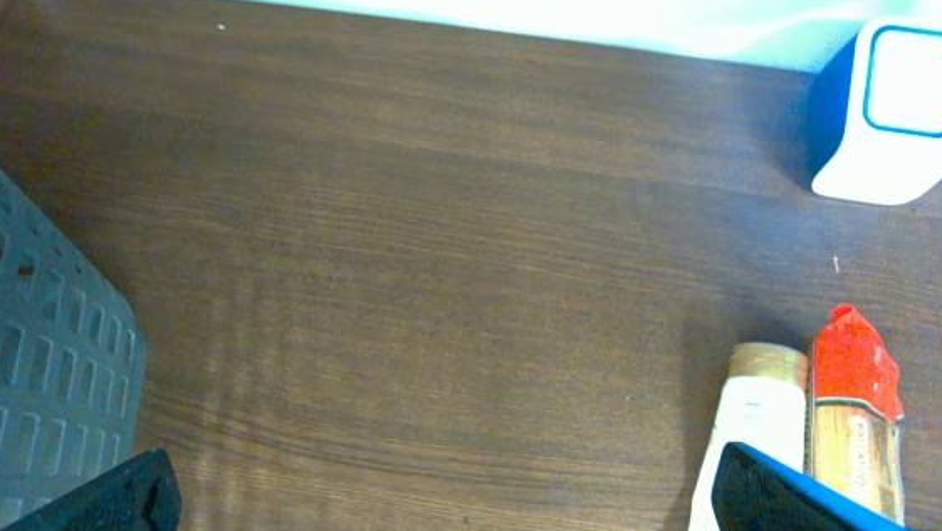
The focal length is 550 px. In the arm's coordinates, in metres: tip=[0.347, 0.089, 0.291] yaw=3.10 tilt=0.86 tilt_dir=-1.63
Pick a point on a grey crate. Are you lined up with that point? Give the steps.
Grey crate: pixel (29, 343)
Spot straight below the gripper: (439, 505)
Offset right in the image: about -0.203 m
Offset up in the image: about 0.068 m
Image right, in the arm's axes = (cos(yaw), sin(yaw)) = (cos(3.10), sin(3.10)) = (-0.999, 0.042)
Image up, in the arm's axes = (-sin(yaw), cos(yaw)) = (-0.042, -0.999)
Move = offset right * image right + offset up * image up = -0.203 * (-0.999, 0.042) + 0.068 * (-0.042, -0.999) = (0.200, -0.076) m
Target = tip + move = (0.347, 0.089) + (0.200, -0.076) = (0.547, 0.013) m
Length of the move = sqrt(0.200^2 + (-0.076)^2) = 0.214 m
Lined up (within 0.02 m)? 0.214 >= 0.02, so no
